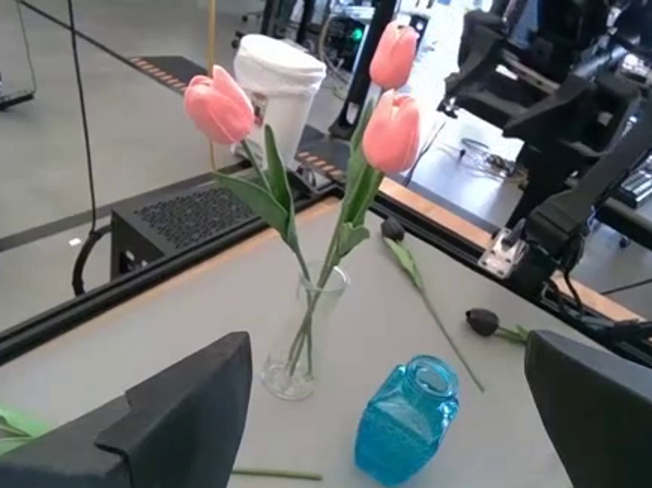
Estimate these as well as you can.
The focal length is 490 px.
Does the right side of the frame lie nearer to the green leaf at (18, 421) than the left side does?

no

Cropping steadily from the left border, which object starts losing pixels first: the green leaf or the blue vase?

the green leaf

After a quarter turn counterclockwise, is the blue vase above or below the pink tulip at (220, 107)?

above

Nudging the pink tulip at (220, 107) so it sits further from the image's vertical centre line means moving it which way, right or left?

left

